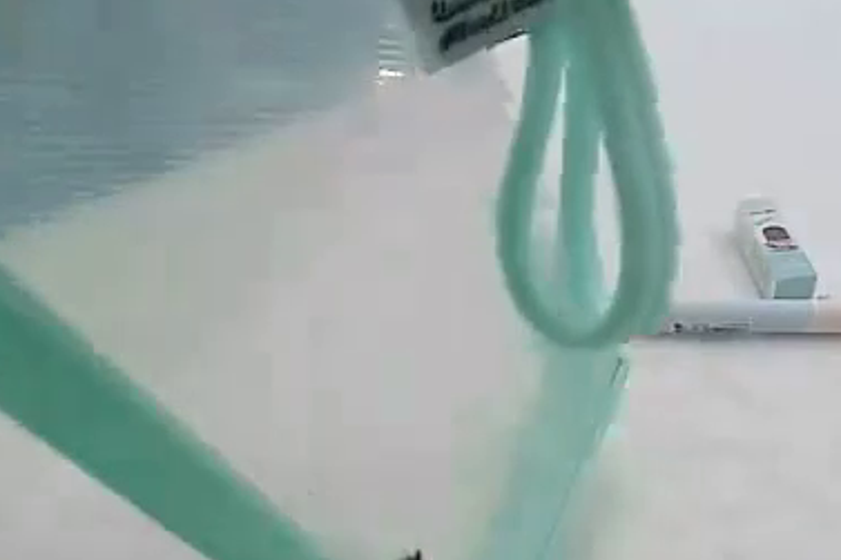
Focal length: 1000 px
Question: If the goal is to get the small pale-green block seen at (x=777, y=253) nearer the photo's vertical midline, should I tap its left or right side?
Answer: right

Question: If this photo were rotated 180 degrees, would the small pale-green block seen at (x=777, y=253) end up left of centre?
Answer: yes

